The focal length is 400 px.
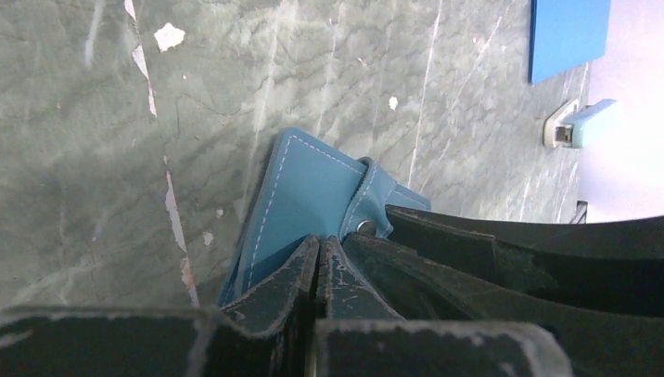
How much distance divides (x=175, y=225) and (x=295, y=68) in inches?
2.72

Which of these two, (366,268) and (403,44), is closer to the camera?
(366,268)

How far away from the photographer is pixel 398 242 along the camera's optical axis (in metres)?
0.168

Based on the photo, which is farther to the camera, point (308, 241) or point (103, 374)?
point (308, 241)

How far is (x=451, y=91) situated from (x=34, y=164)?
209mm

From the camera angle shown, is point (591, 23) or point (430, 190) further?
point (591, 23)

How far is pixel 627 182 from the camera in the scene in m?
0.593

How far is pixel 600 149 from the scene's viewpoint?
605mm

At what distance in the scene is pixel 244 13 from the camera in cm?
12.7

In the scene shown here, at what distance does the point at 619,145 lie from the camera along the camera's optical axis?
58.6 cm

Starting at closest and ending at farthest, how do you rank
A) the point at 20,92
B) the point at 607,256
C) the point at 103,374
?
the point at 103,374 < the point at 20,92 < the point at 607,256

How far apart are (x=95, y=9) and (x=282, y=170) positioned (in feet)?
0.224

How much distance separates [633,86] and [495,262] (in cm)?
58.3

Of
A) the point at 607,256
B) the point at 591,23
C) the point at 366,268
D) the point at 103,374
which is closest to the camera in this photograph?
the point at 103,374

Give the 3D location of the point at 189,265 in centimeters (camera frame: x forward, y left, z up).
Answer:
(12.5, 4.4, -2.4)

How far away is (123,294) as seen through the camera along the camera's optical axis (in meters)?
0.111

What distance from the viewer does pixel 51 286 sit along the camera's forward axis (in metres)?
0.097

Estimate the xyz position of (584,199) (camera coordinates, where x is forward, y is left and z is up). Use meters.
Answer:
(0.643, -0.411, -0.017)

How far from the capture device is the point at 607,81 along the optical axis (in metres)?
0.574

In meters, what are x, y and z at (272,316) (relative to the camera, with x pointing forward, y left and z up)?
(0.076, 0.011, -0.024)

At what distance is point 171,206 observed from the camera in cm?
11.8

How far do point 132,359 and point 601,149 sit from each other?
0.719 m
